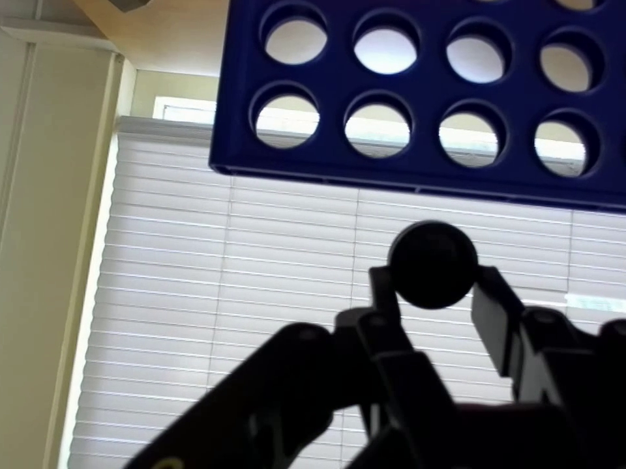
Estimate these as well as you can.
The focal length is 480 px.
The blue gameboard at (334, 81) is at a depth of 17.6 centimetres.
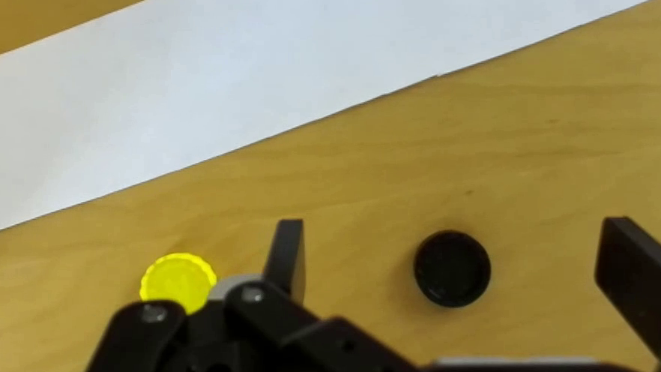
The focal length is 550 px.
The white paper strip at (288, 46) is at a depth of 23.4 centimetres.
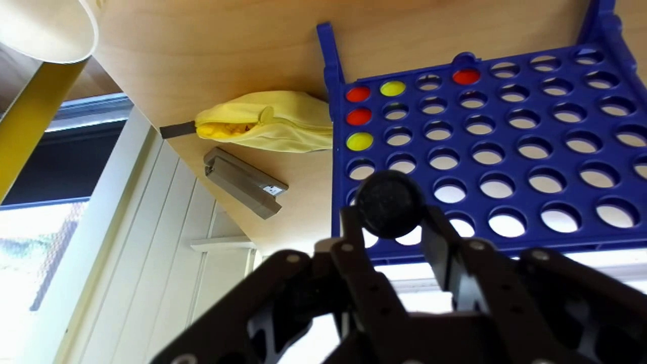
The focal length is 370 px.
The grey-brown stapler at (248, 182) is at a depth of 57.4 centimetres.
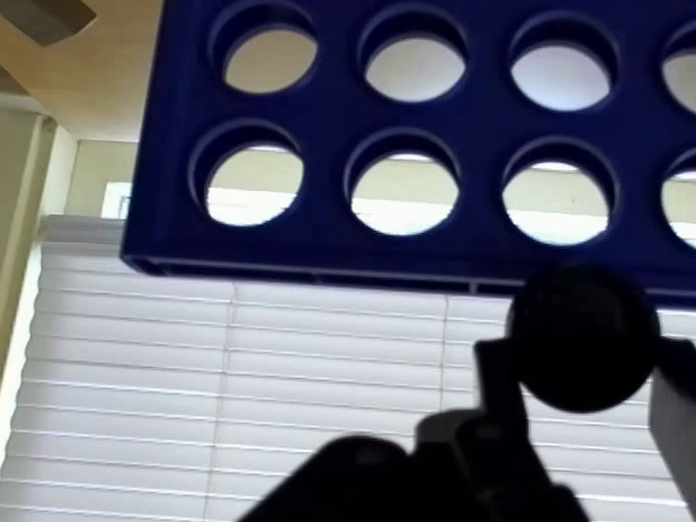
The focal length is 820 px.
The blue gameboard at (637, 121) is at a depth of 17.8 centimetres.
